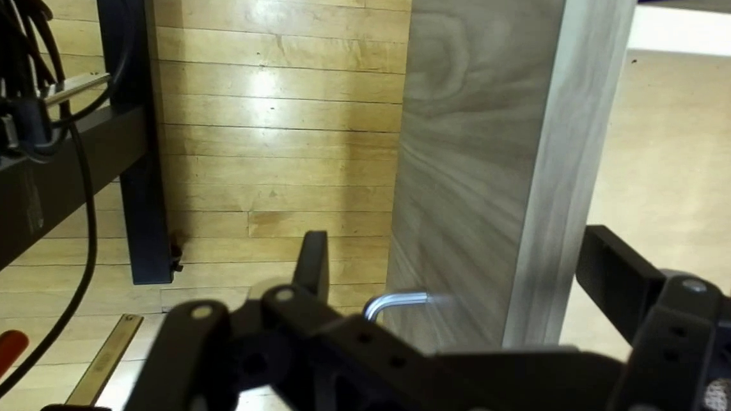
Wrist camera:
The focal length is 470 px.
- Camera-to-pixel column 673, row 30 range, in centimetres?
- 14.5 cm
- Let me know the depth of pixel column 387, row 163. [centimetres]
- 103.6 cm
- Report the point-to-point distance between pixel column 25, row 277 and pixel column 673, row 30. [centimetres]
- 111.1 cm
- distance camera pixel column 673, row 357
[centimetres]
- 8.6 cm
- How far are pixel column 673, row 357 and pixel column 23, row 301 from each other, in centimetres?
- 114.5 cm
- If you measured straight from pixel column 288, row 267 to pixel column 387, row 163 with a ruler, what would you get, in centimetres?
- 32.8 cm
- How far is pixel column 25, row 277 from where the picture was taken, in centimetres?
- 92.7 cm
